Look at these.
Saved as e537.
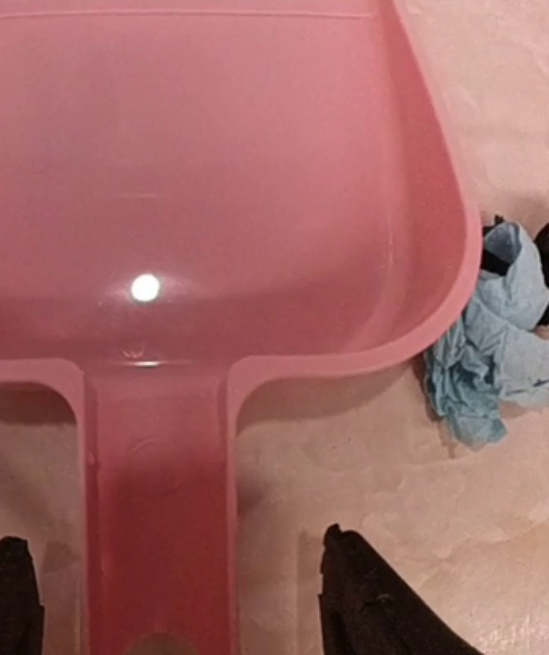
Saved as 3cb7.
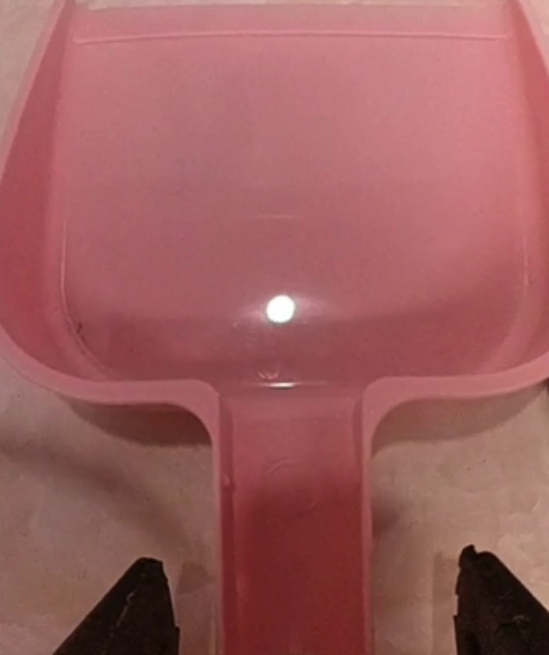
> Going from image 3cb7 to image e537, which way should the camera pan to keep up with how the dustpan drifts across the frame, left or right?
Left.
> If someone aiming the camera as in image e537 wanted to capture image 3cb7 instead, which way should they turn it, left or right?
Left.
